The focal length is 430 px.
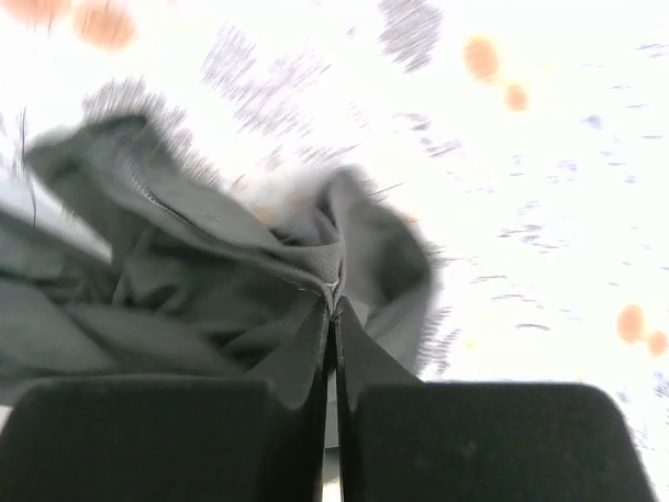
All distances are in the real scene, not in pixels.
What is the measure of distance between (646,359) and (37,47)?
509 millimetres

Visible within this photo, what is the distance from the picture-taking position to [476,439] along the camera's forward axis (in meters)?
0.031

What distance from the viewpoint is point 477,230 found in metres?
0.320

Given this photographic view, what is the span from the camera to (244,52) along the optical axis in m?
0.264

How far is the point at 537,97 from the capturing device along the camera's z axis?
0.328m

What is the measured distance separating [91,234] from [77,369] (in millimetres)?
76

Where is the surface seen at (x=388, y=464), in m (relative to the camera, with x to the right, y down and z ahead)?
(0.004, 0.015, 0.030)

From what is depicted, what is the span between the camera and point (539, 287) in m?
0.341

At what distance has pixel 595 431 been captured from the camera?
3.1 centimetres

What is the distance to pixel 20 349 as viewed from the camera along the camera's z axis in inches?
8.17

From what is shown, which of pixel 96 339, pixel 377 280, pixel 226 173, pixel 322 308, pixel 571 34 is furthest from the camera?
pixel 571 34

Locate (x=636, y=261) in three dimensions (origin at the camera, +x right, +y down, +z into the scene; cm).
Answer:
(26.2, 1.0, 36.9)

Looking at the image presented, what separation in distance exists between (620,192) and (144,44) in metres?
0.374

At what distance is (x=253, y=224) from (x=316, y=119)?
84mm

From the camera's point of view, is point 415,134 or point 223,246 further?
point 415,134

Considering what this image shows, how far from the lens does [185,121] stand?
0.257 meters

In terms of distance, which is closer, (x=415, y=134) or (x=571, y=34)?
(x=415, y=134)

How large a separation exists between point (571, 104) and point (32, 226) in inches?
15.04

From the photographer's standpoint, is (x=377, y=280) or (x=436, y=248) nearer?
(x=377, y=280)

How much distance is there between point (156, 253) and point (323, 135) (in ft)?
0.415

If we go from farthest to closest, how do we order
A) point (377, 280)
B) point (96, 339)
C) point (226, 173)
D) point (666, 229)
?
point (666, 229) > point (377, 280) > point (226, 173) > point (96, 339)

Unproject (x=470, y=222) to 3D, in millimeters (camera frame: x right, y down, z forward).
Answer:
(101, -21, 318)

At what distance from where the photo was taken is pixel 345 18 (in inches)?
11.04
